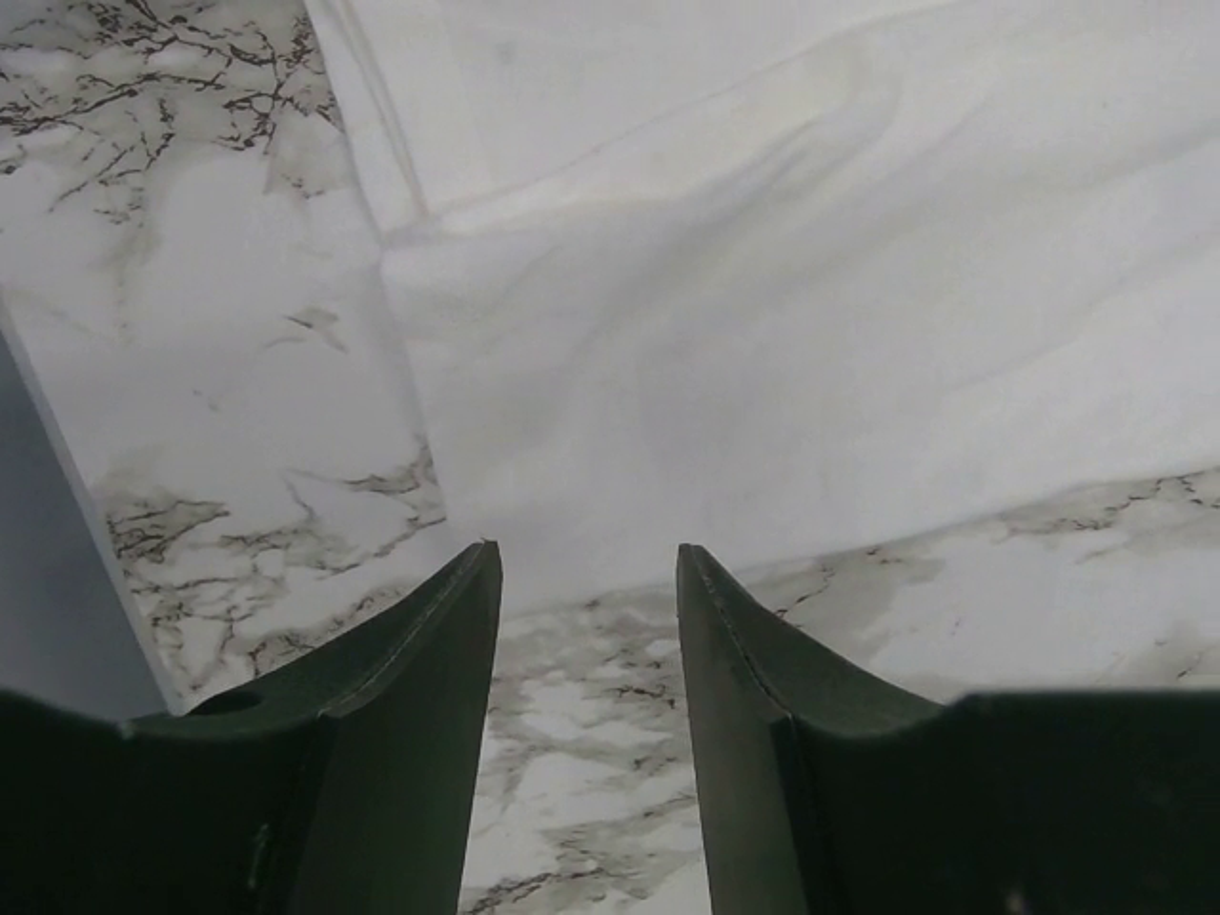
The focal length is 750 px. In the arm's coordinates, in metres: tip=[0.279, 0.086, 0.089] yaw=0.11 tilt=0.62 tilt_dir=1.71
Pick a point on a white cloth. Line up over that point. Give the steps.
White cloth: pixel (891, 290)
Going straight down, the gripper lands at: (599, 467)
Gap right in the picture ≈ 0.081 m
Gap up in the picture ≈ 0.050 m
Picture right, in the arm's axes = (cos(yaw), sin(yaw)) = (cos(0.11), sin(0.11)) = (0.994, 0.110)
Picture up, in the arm's axes = (-sin(yaw), cos(yaw)) = (-0.110, 0.994)
Move = gap right · picture right + gap up · picture up = 0.081 · (0.994, 0.110) + 0.050 · (-0.110, 0.994) = (0.075, 0.059) m
Target = tip + move = (0.279, 0.086) + (0.075, 0.059) = (0.354, 0.145) m
Length of the move = √(0.075² + 0.059²) = 0.095 m
Lined up before the move (within 0.02 m)? 0.095 ≥ 0.02, so no
